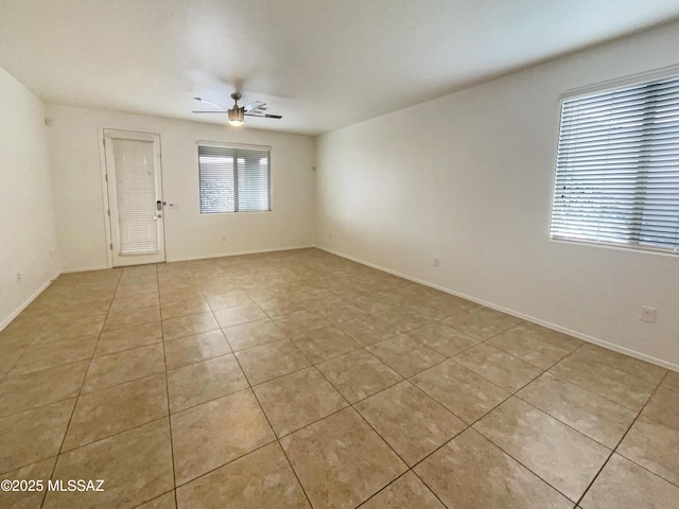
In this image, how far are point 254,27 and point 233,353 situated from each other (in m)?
2.65

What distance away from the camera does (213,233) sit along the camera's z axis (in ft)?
20.1

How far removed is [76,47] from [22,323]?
2687 mm

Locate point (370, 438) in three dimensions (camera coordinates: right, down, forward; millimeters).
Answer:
(174, 1024, 1709)

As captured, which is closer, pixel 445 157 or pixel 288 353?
pixel 288 353

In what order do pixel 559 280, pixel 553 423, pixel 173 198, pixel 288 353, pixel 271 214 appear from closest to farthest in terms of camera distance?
1. pixel 553 423
2. pixel 288 353
3. pixel 559 280
4. pixel 173 198
5. pixel 271 214

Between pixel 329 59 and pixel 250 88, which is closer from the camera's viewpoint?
pixel 329 59

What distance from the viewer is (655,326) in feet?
8.20

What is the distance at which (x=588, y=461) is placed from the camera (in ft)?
5.22

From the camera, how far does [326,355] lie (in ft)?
8.42

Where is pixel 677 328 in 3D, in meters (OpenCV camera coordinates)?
(2.64, 0.58, 2.40)

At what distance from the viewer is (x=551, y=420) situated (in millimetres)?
1880

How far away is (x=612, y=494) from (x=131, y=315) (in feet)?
13.2

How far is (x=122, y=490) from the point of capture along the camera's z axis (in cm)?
139

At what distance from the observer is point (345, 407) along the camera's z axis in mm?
1949

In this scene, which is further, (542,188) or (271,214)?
(271,214)

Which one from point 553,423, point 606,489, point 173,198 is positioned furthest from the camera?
point 173,198

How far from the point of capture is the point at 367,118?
526cm

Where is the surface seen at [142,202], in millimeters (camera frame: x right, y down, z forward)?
(-3456, -922, 5395)

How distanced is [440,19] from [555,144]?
5.41 feet

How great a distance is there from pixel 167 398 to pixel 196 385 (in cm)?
19

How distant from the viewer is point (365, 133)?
5484 millimetres

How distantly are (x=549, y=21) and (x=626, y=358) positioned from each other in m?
2.77
